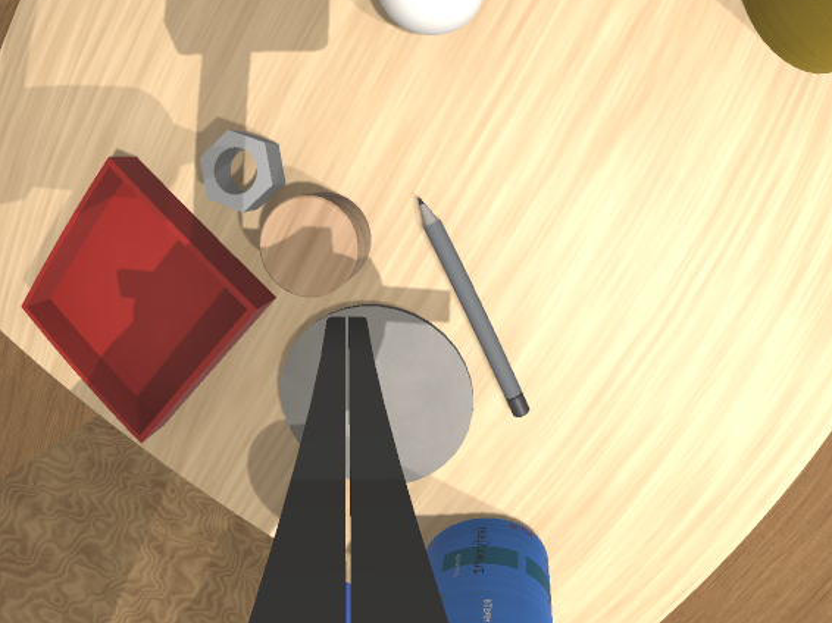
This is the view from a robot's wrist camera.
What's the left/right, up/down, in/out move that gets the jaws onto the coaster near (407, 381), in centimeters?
right: 2.9 cm / down: 8.7 cm / forward: 7.4 cm

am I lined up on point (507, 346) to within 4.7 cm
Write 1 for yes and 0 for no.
0

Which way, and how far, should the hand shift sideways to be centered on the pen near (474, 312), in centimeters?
right: 5.5 cm

